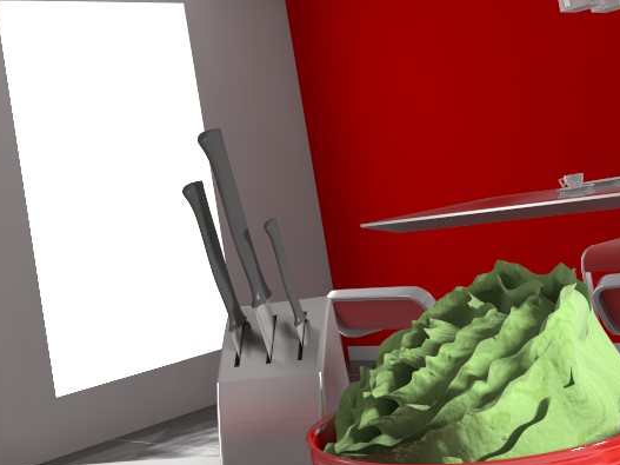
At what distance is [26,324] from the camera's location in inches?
210

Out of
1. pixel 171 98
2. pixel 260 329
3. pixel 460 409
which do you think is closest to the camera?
pixel 460 409

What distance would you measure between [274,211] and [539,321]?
6073mm

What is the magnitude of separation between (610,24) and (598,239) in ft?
3.71

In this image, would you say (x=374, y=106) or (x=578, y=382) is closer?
(x=578, y=382)

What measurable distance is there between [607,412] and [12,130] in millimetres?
5085

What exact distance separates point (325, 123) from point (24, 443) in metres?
2.83

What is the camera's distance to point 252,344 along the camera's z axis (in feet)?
2.83

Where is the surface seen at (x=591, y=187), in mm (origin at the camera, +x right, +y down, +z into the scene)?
(940, -153, 3561)

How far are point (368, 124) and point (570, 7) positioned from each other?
10.9 ft

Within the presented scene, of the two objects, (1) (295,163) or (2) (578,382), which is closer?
(2) (578,382)

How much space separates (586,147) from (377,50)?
151 cm

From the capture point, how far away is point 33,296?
5.37m

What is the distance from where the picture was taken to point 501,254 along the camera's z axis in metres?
6.07

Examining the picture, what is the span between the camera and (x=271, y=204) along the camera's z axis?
6.66 m

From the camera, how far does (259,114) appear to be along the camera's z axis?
6.66 metres

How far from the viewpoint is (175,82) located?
6.43 m

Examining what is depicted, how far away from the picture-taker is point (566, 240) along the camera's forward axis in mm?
5774

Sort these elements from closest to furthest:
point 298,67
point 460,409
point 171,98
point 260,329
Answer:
point 460,409, point 260,329, point 171,98, point 298,67

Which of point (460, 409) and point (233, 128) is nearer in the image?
point (460, 409)

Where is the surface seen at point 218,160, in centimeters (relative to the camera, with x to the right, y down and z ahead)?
(-7, -5, 79)

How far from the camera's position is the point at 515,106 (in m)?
5.86

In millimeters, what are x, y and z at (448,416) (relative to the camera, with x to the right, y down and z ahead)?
(76, 101, 592)
